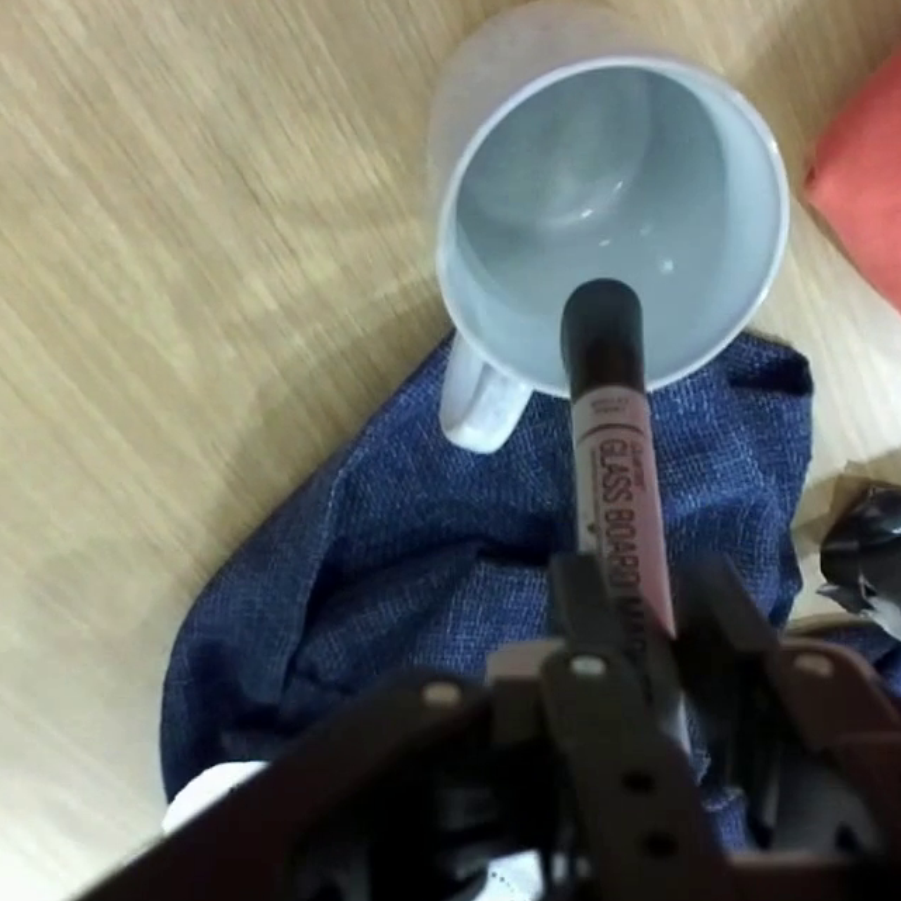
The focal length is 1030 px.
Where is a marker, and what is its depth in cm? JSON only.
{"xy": [600, 318], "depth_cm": 20.2}
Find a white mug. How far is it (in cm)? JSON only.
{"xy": [606, 170], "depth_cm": 36.1}
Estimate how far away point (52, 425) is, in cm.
41.0
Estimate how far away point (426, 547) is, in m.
0.442
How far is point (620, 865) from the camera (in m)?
0.086
